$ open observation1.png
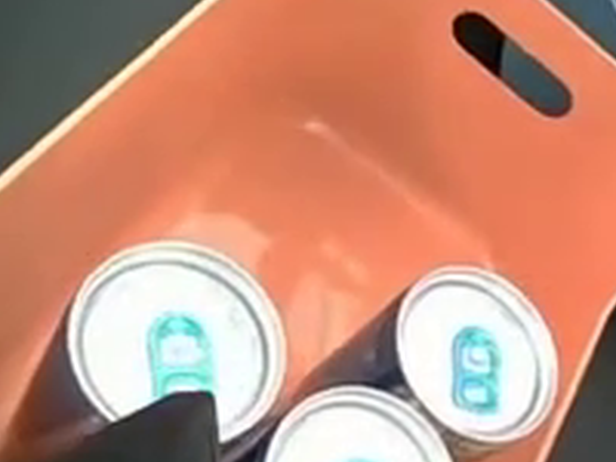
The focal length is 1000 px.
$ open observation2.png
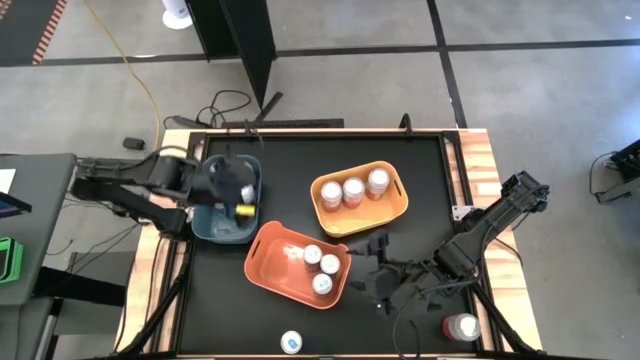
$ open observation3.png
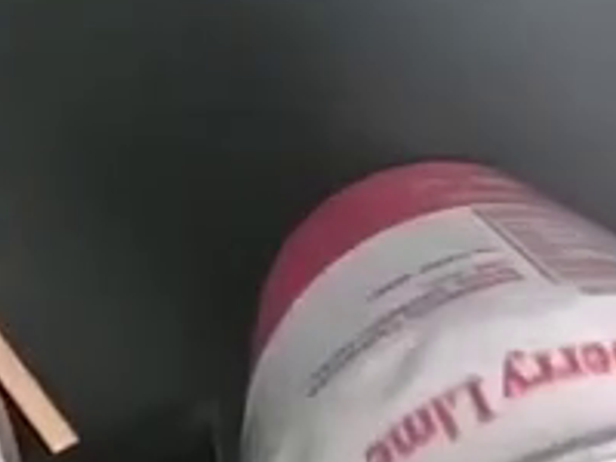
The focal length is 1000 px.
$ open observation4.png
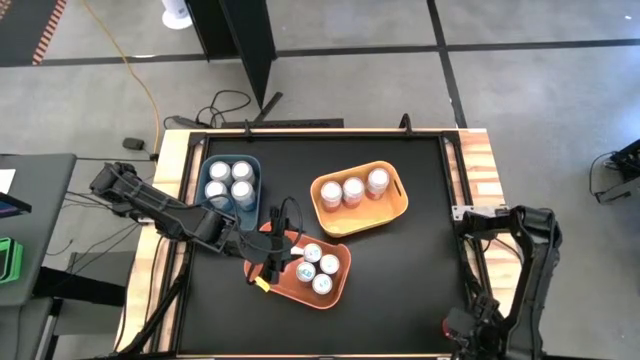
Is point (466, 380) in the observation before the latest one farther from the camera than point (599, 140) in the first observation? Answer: no
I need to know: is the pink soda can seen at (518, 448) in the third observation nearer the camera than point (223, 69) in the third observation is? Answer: yes
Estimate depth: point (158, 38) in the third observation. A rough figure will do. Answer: 0.18 m
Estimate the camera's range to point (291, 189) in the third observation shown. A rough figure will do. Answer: 0.18 m
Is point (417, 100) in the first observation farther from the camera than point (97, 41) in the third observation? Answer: yes
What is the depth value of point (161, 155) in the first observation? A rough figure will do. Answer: 0.40 m
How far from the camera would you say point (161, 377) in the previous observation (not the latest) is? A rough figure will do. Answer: 0.19 m
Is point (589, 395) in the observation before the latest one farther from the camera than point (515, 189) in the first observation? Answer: no
